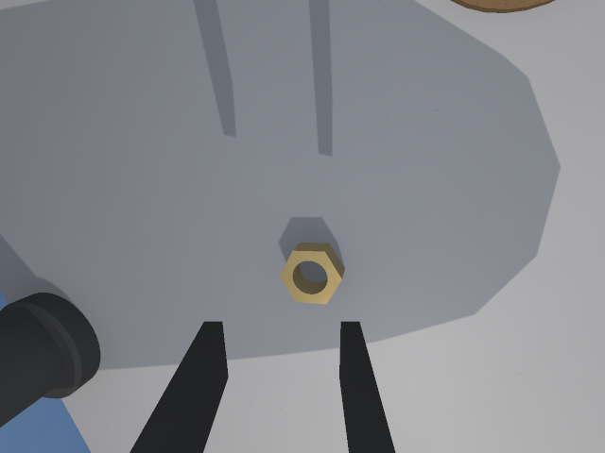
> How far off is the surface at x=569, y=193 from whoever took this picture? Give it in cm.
14.5 centimeters
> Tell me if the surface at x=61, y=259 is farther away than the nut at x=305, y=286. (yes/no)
yes
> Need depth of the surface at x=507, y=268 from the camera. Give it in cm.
15.9 centimeters
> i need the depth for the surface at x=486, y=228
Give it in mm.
157 millimeters
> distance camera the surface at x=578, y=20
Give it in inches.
5.1 inches
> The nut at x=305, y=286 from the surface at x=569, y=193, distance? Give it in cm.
14.4 centimeters
